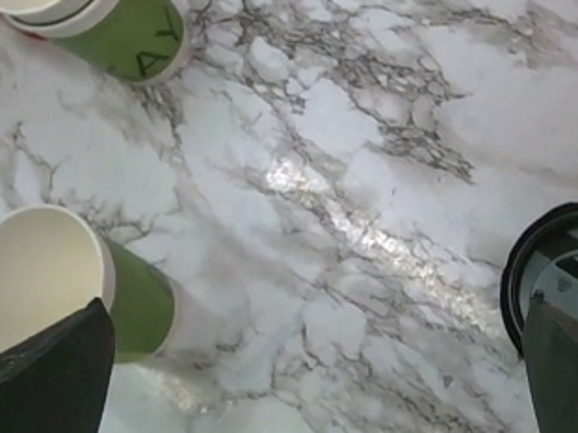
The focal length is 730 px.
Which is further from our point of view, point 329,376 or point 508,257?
point 329,376

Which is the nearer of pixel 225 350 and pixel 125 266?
pixel 125 266

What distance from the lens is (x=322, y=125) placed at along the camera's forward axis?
478 mm

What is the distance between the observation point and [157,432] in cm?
46.2

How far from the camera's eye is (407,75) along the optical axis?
1.532 feet

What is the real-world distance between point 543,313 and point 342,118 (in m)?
0.351

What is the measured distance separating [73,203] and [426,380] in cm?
27.8

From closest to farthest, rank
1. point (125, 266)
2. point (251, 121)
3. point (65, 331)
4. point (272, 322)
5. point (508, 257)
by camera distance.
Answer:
point (65, 331)
point (508, 257)
point (125, 266)
point (272, 322)
point (251, 121)

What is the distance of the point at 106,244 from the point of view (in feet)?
1.286

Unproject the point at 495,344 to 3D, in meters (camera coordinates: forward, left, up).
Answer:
(0.405, -0.117, -0.073)

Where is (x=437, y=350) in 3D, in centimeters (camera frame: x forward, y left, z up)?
(41.6, -8.6, -7.7)

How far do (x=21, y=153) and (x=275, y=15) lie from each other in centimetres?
21.5

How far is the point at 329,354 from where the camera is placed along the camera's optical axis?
1.435 ft

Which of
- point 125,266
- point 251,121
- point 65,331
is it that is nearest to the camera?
point 65,331

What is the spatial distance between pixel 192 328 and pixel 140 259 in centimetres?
5.8

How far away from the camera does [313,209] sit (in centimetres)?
46.5

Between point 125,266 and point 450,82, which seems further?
point 450,82

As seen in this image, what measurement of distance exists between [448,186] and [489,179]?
25 millimetres

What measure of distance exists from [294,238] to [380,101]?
104mm

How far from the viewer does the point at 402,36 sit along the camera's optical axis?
1.559 ft

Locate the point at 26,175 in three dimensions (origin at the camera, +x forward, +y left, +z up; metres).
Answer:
(0.549, 0.191, 0.030)

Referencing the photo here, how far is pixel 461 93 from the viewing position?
45.1cm

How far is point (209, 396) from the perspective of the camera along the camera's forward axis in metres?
0.456
